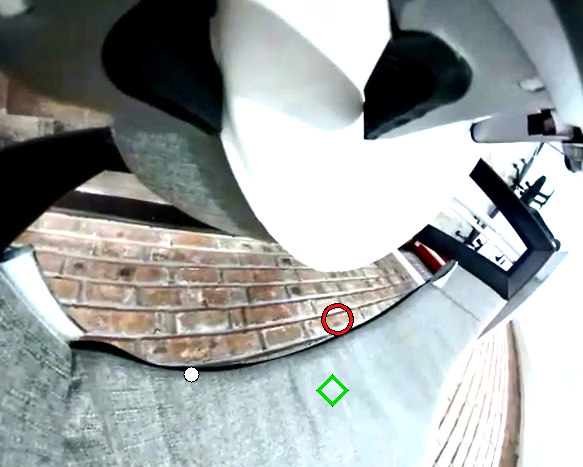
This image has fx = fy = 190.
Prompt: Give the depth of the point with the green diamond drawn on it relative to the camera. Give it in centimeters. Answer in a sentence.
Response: The depth is 18.4 cm.

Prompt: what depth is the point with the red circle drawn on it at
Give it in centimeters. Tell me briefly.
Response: About 54.1 cm.

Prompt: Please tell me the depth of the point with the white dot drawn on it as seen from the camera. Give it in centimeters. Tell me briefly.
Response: Around 11.7 cm.

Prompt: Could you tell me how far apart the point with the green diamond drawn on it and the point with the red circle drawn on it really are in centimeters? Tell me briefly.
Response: Best guess: 37.7 cm.

